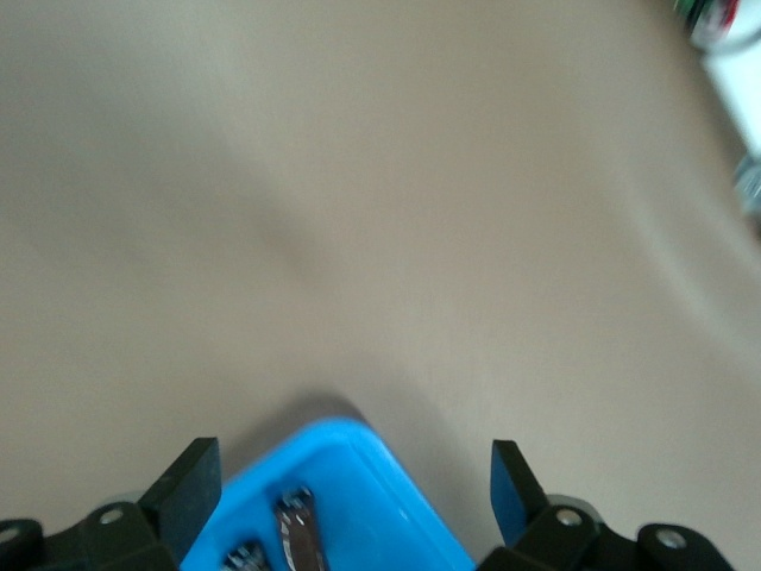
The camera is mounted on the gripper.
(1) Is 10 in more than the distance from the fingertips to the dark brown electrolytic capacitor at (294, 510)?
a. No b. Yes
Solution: b
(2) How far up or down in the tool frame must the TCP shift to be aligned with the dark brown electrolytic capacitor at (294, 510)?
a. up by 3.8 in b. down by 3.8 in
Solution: b
